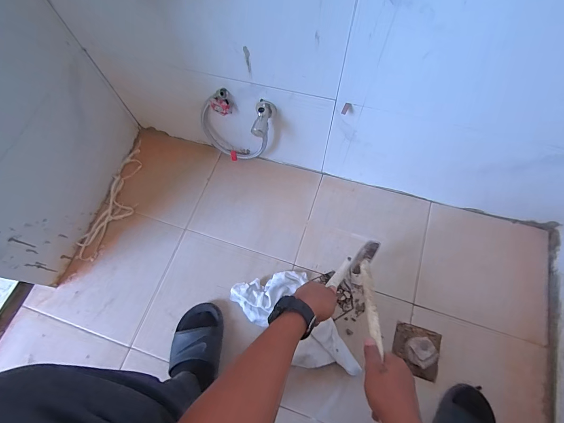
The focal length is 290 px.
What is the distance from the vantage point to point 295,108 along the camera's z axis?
0.625 m

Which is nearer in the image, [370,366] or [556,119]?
[370,366]

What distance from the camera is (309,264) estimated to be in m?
0.745

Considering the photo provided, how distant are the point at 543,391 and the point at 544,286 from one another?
236 mm

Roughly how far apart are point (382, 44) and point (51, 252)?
815 mm

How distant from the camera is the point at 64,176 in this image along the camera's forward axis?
27.95 inches

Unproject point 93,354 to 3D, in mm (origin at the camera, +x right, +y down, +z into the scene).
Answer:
(-438, 333, 683)

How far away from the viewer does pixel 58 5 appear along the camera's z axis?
0.558 metres

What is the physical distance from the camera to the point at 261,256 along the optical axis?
745mm

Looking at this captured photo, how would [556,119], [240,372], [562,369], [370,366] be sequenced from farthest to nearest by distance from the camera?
[562,369] → [556,119] → [370,366] → [240,372]

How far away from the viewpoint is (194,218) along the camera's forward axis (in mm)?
786

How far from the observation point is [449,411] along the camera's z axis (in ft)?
1.951

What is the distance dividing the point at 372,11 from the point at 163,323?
2.415 feet

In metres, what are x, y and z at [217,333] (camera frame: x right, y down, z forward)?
(-0.142, 0.270, 0.651)

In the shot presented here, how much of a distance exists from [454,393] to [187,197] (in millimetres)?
769

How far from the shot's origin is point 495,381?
2.109 feet

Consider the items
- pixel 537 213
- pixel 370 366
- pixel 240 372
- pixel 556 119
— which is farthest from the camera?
pixel 537 213

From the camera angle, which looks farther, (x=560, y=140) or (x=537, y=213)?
(x=537, y=213)

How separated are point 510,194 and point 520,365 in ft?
1.269

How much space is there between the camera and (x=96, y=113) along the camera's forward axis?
737 mm

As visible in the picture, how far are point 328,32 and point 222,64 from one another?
22.2cm

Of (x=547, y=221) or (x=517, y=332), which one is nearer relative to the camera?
(x=517, y=332)

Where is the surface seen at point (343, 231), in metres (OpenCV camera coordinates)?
(0.162, 0.054, 0.777)
